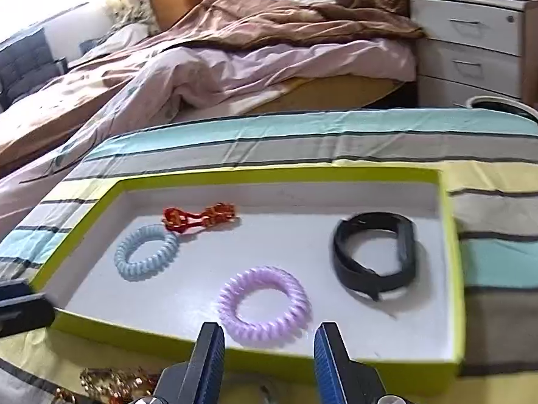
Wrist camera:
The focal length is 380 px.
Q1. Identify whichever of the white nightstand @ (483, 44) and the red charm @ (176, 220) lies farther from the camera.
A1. white nightstand

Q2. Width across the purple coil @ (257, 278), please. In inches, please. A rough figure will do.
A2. 2

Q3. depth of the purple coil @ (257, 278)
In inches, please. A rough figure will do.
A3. 9

